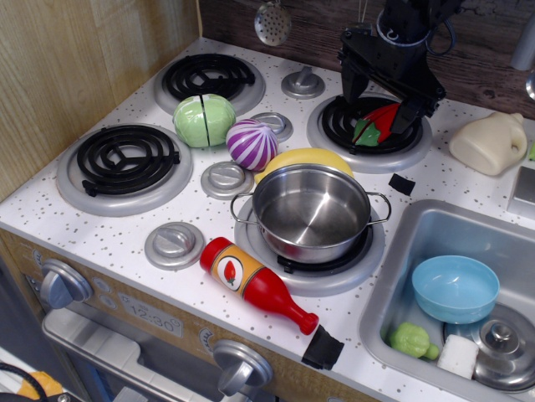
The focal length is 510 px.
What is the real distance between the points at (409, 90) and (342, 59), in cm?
6.8
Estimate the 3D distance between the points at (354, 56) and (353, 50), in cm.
0.5
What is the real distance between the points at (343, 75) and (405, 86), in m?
0.056
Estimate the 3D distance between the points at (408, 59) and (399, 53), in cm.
1.1
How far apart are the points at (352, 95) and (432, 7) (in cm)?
14.6
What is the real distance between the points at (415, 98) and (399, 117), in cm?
2.6
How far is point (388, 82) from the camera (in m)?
0.439
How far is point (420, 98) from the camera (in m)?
0.423
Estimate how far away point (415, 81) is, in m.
0.416
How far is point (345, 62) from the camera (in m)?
0.445
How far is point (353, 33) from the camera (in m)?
0.439
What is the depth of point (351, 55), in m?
0.445
